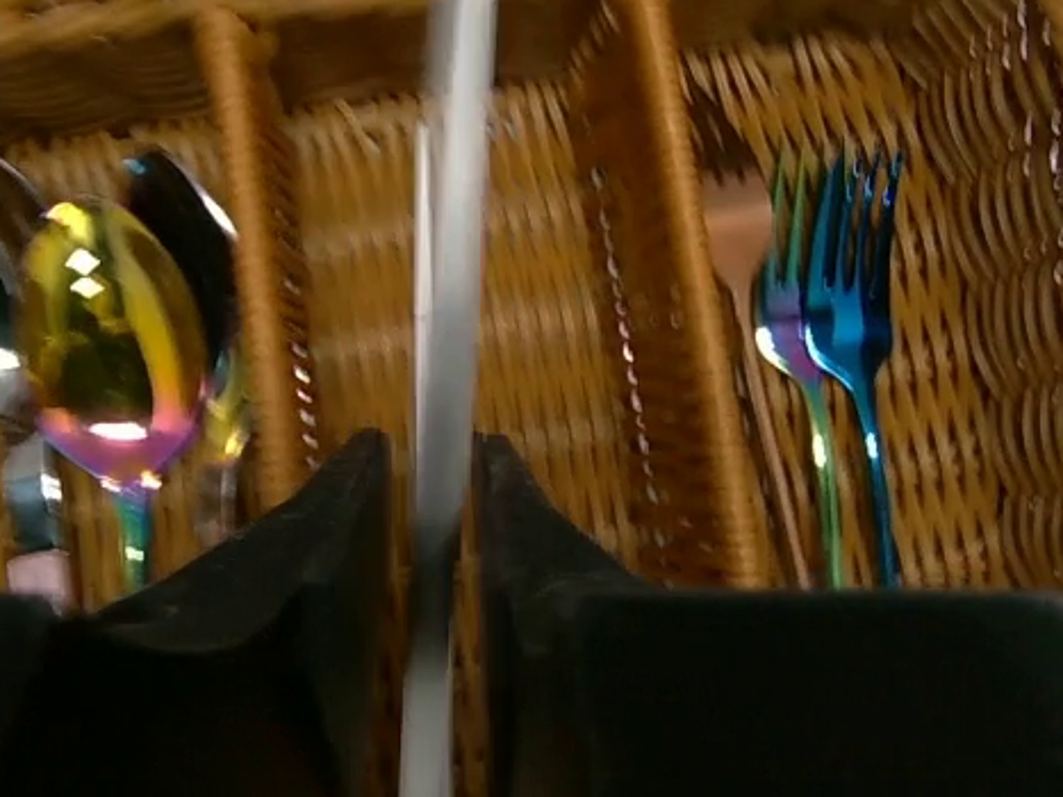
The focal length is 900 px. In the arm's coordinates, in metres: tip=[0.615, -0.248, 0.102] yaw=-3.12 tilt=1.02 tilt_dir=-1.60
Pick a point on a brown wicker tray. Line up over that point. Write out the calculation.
Brown wicker tray: at (927, 12)
Where the gripper would land: (422, 457)
Offset right in the image ≈ 0.121 m
Offset up in the image ≈ 0.105 m
Image right, in the arm's axes = (cos(yaw), sin(yaw)) = (cos(-3.12), sin(-3.12)) = (-1.000, -0.022)
Image up, in the arm's axes = (-sin(yaw), cos(yaw)) = (0.022, -1.000)
Move = offset right × image right + offset up × image up = 0.121 × (-1.000, -0.022) + 0.105 × (0.022, -1.000) = (-0.119, -0.108) m
New position = tip + move = (0.615, -0.248) + (-0.119, -0.108) = (0.496, -0.356) m
Length of the move = √((-0.119)² + (-0.108)²) = 0.161 m
Lined up to begin with (within 0.02 m)? 0.161 ≥ 0.02, so no
